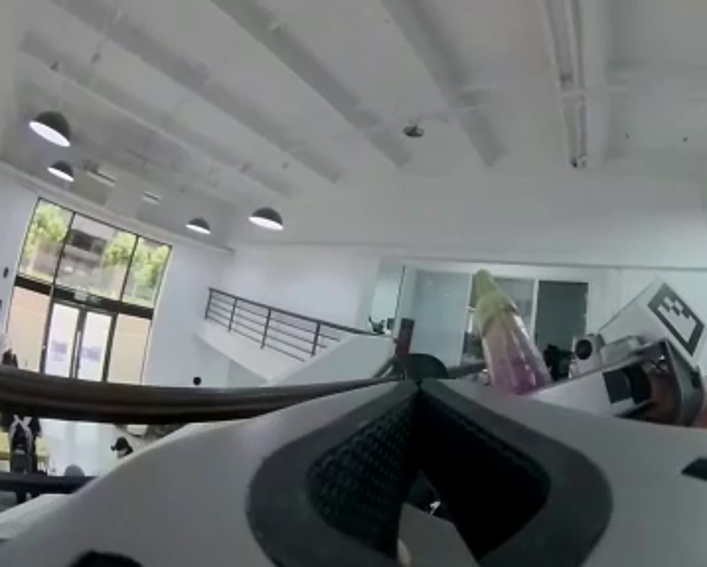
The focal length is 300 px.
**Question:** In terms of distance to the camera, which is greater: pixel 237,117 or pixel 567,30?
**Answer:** Pixel 237,117

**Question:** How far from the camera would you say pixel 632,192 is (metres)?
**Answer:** 2.34 meters

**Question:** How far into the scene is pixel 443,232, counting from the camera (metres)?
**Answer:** 4.00 meters

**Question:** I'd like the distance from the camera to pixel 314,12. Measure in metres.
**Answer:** 2.19 meters

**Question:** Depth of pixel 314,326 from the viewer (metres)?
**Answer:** 5.49 meters

